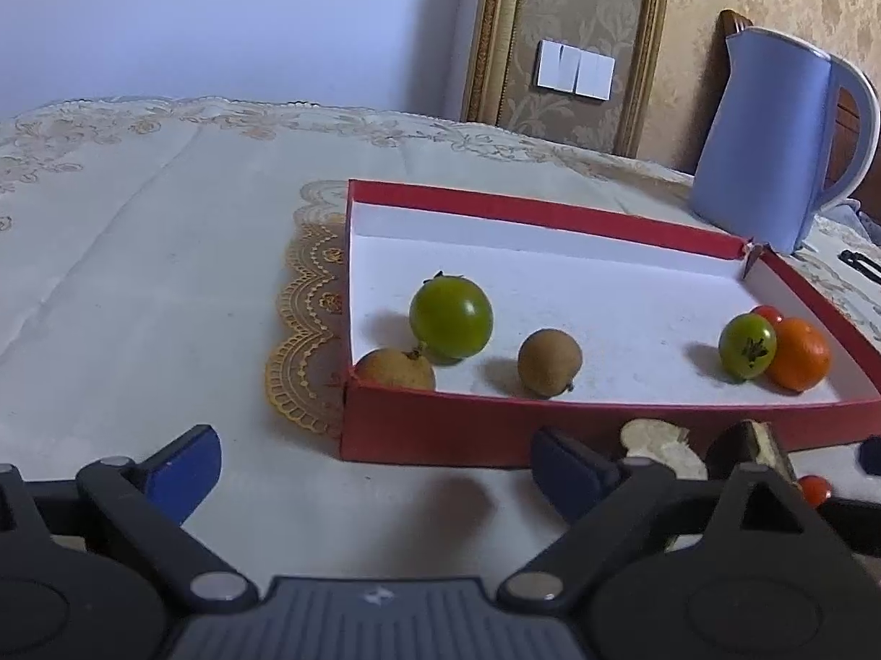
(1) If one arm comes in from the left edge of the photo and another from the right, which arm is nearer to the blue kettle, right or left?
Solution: Right.
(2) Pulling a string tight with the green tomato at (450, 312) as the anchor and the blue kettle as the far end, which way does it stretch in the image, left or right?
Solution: Right.
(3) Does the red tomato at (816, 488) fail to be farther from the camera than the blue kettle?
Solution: Yes.
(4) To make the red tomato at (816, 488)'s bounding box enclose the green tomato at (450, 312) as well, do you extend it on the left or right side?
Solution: Left.
